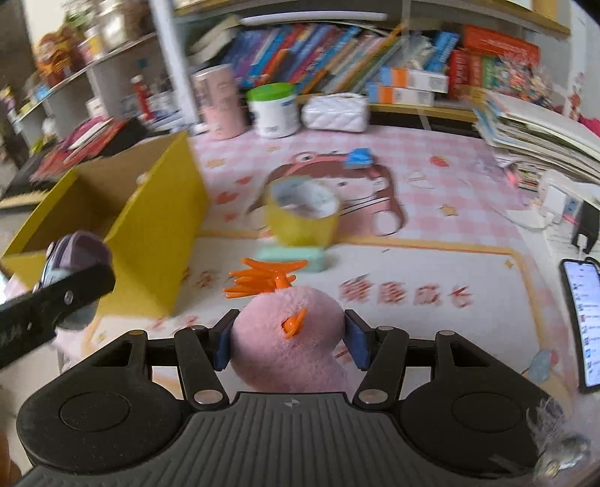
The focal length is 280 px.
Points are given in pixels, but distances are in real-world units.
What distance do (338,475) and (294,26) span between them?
71.7 centimetres

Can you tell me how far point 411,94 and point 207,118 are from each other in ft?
1.469

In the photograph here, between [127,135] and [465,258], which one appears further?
[127,135]

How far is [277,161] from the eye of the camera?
470 mm

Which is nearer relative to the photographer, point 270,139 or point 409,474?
point 409,474

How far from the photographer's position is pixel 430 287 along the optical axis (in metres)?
0.259

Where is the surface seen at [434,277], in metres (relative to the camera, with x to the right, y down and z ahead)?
(0.153, 0.031, 0.267)

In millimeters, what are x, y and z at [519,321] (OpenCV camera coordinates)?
(236, 75, 208)

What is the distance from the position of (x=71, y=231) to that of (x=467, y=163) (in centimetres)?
69.2

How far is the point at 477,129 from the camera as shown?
0.452 meters

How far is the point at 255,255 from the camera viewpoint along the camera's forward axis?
323 mm

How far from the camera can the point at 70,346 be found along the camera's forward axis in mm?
257

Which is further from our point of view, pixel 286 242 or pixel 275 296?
pixel 286 242

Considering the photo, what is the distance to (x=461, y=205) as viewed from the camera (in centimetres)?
33.6

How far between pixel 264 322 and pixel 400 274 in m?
0.211

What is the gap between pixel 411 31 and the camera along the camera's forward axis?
1.432ft

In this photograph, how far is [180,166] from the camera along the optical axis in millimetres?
320

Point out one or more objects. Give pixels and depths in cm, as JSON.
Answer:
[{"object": "pink plush", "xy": [289, 345], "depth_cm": 10.3}]
